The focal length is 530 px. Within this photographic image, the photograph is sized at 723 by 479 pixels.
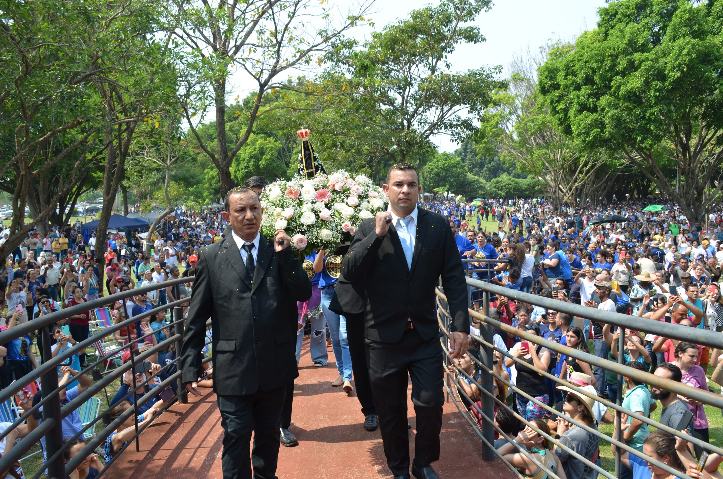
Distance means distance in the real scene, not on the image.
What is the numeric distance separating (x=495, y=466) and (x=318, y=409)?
1.71 meters

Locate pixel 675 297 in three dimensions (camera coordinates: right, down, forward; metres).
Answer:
(3.89, 0.72, 6.53)

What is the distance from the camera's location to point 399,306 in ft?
10.5

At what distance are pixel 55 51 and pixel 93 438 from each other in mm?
7192

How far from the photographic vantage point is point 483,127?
2495 centimetres

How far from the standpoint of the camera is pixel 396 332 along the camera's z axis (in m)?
3.19

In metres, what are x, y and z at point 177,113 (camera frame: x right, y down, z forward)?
(-3.77, -2.57, 10.83)

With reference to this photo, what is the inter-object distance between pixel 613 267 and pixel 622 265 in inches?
11.1

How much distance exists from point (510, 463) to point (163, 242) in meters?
24.6

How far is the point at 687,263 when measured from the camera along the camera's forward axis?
45.4 feet

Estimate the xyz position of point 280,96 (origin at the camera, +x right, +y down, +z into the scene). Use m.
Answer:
(-2.22, -3.92, 14.45)

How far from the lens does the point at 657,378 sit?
2.04 meters

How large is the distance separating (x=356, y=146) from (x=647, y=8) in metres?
13.7

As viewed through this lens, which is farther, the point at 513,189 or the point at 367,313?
the point at 513,189

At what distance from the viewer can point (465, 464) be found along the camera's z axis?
3580mm

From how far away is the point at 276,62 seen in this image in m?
12.4

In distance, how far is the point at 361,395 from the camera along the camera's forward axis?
14.1 ft

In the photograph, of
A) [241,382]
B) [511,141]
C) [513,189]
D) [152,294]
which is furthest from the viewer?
[513,189]

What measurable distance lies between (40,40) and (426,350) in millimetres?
7790

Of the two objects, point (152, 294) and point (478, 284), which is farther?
point (152, 294)

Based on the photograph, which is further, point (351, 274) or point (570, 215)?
point (570, 215)

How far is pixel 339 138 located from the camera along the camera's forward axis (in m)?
18.0

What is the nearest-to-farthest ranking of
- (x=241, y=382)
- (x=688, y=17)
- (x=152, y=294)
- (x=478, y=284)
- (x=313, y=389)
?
(x=241, y=382), (x=478, y=284), (x=313, y=389), (x=152, y=294), (x=688, y=17)
